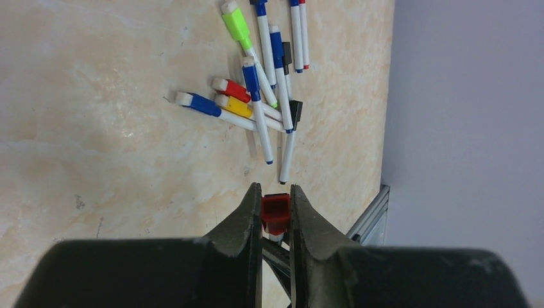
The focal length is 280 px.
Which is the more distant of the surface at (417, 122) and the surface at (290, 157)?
The surface at (417, 122).

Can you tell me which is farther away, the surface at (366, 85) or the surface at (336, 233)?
The surface at (366, 85).

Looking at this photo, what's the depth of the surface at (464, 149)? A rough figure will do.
622 millimeters.

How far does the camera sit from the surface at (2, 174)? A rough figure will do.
146 millimeters.

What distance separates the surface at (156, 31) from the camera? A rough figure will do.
194 millimeters.

